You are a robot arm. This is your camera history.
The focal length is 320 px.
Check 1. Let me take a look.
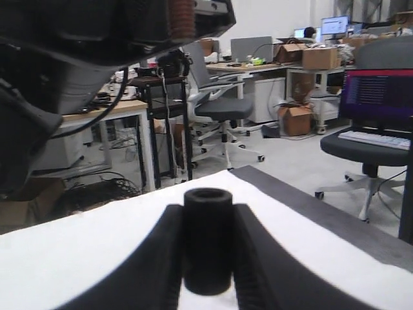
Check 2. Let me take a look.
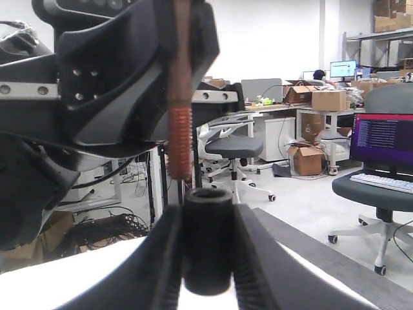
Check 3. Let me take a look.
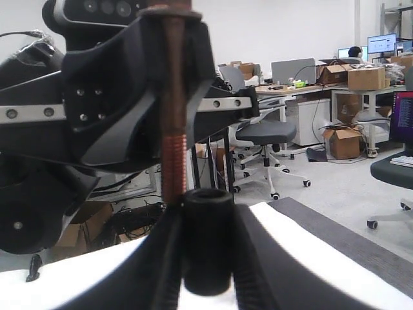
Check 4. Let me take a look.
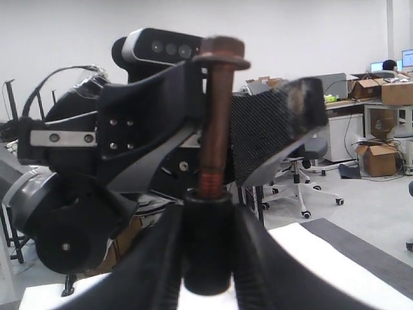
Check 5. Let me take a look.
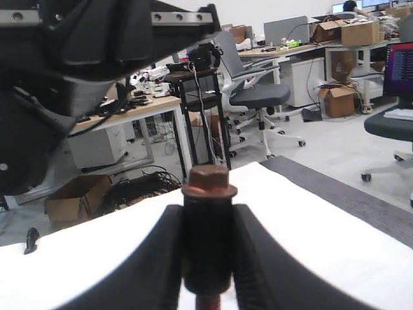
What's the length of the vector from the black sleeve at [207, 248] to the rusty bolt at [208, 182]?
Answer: 2 cm
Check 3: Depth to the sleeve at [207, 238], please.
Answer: 10 cm
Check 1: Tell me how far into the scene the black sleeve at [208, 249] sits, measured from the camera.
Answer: 10 cm
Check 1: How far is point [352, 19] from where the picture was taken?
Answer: 522 cm
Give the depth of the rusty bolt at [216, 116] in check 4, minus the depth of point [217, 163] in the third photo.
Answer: -261 cm
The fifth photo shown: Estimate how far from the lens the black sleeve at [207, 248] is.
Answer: 10 cm
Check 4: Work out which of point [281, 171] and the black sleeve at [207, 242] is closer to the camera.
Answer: The black sleeve at [207, 242]
